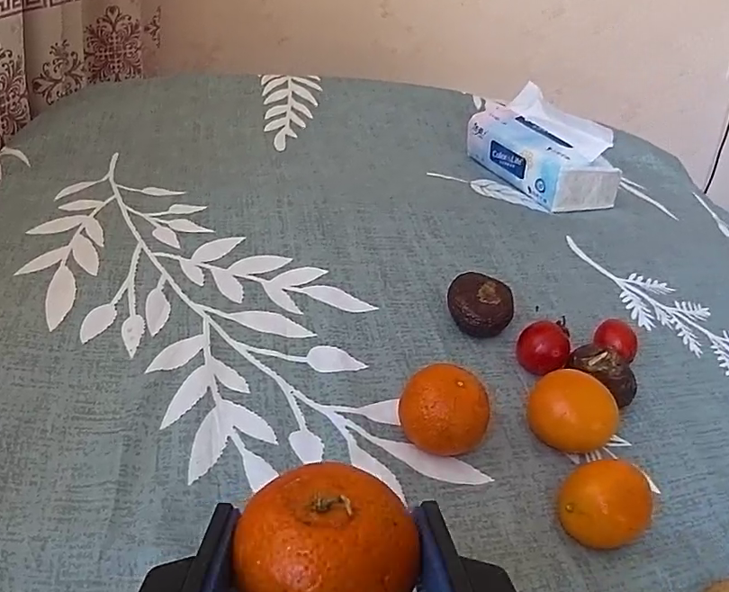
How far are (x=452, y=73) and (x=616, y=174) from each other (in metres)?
0.83

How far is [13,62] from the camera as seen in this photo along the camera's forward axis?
45.5 cm

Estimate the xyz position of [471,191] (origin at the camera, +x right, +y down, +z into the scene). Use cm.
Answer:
(8.8, -8.8, 44.7)

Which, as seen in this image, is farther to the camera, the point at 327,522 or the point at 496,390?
the point at 496,390

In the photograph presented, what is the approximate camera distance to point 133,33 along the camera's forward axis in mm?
720

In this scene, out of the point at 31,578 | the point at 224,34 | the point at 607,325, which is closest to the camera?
the point at 31,578

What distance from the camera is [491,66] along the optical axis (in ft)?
3.88

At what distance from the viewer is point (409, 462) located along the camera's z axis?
222 millimetres

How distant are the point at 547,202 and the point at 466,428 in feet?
0.95

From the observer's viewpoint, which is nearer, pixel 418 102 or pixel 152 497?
pixel 152 497

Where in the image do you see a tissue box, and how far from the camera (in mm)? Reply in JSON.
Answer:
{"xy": [544, 165], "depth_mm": 437}

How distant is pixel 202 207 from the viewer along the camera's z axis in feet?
1.20

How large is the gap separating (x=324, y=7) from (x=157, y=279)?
0.99 m

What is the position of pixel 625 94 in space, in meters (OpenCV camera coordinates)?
(0.668, -0.533, 1.249)

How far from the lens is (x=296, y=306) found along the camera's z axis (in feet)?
0.97

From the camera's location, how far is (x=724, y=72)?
1218 mm

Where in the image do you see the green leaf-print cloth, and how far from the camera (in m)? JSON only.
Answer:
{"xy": [61, 431], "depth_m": 0.203}

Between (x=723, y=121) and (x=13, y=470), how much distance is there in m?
1.73

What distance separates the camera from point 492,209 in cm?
42.3
